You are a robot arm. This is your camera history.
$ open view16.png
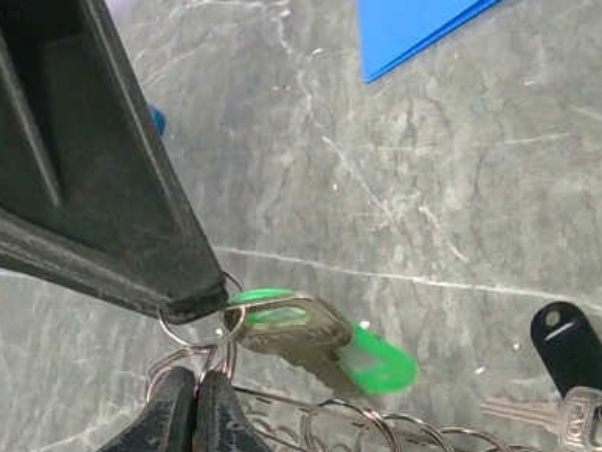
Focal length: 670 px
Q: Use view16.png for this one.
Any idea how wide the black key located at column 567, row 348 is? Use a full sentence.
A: Side to side, the width of the black key located at column 567, row 348 is about 2.2 cm.
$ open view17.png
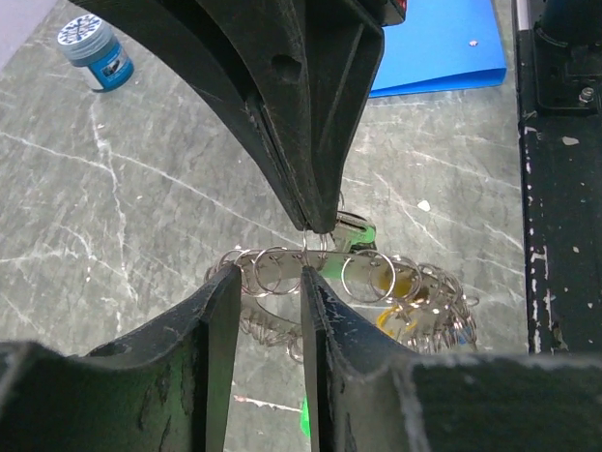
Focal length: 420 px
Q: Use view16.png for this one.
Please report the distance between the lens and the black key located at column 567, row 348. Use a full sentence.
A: Relative to the camera, the black key located at column 567, row 348 sits at a depth of 25.3 cm.
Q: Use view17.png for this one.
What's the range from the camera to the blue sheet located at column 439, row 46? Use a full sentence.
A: From the lens, the blue sheet located at column 439, row 46 is about 40.9 cm away.
